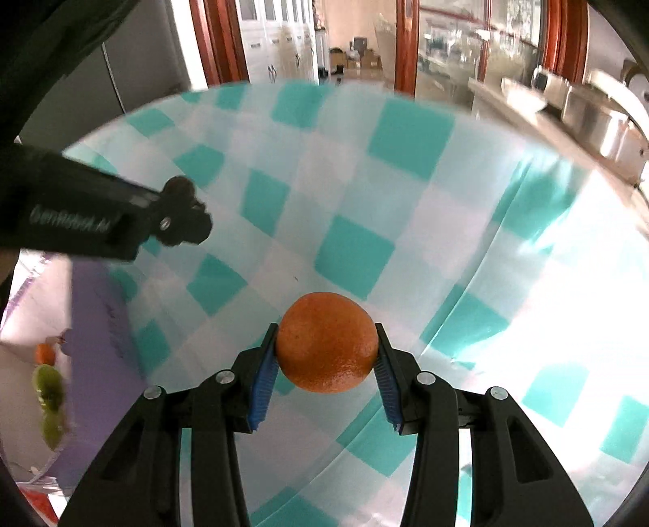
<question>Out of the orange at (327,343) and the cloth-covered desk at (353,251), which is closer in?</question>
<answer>orange</answer>
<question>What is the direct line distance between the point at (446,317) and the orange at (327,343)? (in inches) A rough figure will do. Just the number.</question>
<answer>5</answer>
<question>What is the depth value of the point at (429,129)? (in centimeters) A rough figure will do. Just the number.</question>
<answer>16</answer>
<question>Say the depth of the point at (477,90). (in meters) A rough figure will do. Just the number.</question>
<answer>0.56</answer>
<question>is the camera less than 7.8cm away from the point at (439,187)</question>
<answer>Nope.</answer>
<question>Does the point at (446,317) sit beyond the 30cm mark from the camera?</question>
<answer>Nope.</answer>
